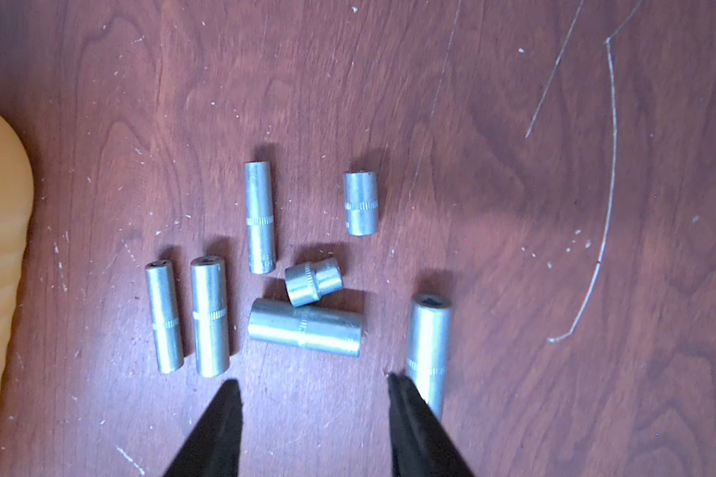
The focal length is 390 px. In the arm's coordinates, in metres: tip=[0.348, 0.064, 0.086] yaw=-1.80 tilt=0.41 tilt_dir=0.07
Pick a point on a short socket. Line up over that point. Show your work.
Short socket: at (314, 281)
Spot straight below the gripper: (347, 295)
Offset right in the picture ≈ -0.013 m
Offset up in the picture ≈ 0.009 m
Picture right, in the arm's axes = (cos(yaw), sin(yaw)) = (cos(-1.80), sin(-1.80)) = (-0.227, -0.974)
Picture up, in the arm's axes = (-sin(yaw), cos(yaw)) = (0.974, -0.227)
Move = offset right × picture right + offset up × picture up = -0.013 × (-0.227, -0.974) + 0.009 × (0.974, -0.227) = (0.012, 0.011) m
Goal = tip + move = (0.348, 0.064) + (0.012, 0.011) = (0.360, 0.075) m
Distance to move = √(0.012² + 0.011²) = 0.016 m
Lined up already (within 0.02 m)? 0.016 < 0.02, so yes
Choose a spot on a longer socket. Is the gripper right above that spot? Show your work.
Longer socket: at (256, 171)
Spot straight below the gripper: (347, 295)
Offset right in the picture ≈ -0.038 m
Offset up in the picture ≈ 0.051 m
Picture right, in the arm's axes = (cos(yaw), sin(yaw)) = (cos(-1.80), sin(-1.80)) = (-0.227, -0.974)
Picture up, in the arm's axes = (-sin(yaw), cos(yaw)) = (0.974, -0.227)
Move = offset right × picture right + offset up × picture up = -0.038 × (-0.227, -0.974) + 0.051 × (0.974, -0.227) = (0.058, 0.025) m
Goal = tip + move = (0.348, 0.064) + (0.058, 0.025) = (0.406, 0.089) m
Distance to move = √(0.058² + 0.025²) = 0.063 m
Lined up (within 0.02 m)? 0.063 ≥ 0.02, so no
